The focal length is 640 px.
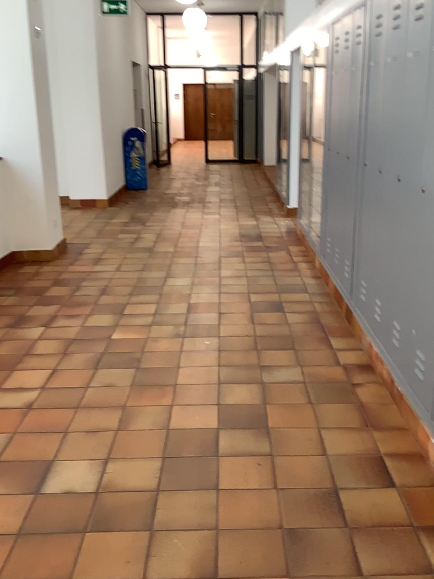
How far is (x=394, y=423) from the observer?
318 centimetres

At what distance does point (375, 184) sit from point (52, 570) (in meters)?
2.66

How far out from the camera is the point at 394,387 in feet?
11.3

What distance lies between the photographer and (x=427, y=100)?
2.80 m

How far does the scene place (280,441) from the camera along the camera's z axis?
119 inches

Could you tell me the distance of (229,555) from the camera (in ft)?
7.49

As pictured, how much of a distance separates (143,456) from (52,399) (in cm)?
80

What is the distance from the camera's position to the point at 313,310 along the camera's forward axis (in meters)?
4.83

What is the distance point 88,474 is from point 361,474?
1.17 m

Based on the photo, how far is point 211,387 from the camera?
3.60 meters

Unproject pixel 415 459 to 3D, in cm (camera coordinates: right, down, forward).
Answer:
(89, 76, 285)

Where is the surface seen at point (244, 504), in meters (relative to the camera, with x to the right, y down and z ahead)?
(0.11, 0.86, 2.57)

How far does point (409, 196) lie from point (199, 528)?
1.82 metres

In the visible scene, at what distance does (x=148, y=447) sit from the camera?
2.99 metres

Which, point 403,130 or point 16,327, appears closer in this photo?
point 403,130

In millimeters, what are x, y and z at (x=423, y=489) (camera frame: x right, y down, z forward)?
(854, 825, 2625)

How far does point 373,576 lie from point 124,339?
2505 mm

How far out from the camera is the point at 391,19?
11.0 ft

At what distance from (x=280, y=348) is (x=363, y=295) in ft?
2.12
